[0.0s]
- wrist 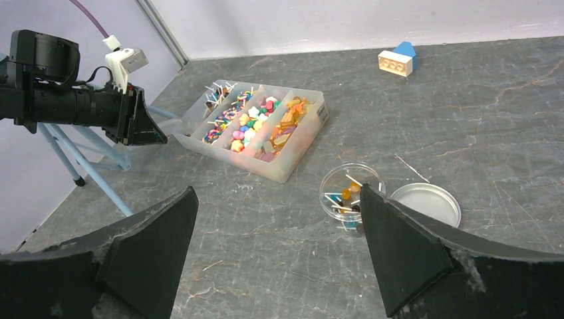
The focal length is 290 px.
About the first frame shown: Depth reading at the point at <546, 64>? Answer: It's 45.1 cm away.
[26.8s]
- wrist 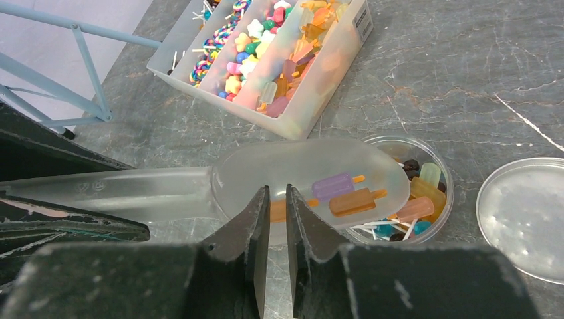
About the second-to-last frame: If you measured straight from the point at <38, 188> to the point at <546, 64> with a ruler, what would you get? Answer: Estimated: 106.7 cm.
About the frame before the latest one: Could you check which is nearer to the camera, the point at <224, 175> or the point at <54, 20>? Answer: The point at <224, 175> is closer to the camera.
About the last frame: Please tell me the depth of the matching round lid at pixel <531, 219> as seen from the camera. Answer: 20.1 cm from the camera.
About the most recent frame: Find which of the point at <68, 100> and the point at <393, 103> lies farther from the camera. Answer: The point at <68, 100> is more distant.
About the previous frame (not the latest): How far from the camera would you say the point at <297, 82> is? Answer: 65.2 cm from the camera.
